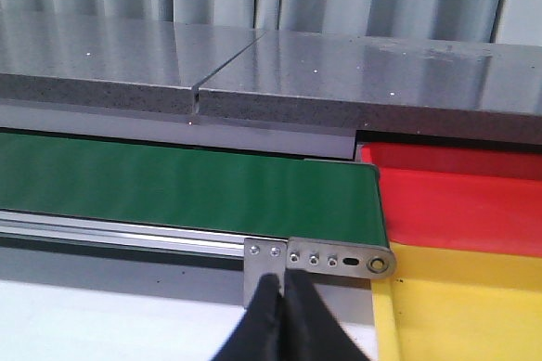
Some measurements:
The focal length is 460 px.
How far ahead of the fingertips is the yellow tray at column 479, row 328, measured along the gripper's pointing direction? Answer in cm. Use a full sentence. Only counting the approach direction, the yellow tray is forward of the fingertip plane by 20.0 centimetres.
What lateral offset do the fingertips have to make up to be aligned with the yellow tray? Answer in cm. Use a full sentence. Laterally, the yellow tray lies away from the gripper tips by 15.1 centimetres right.
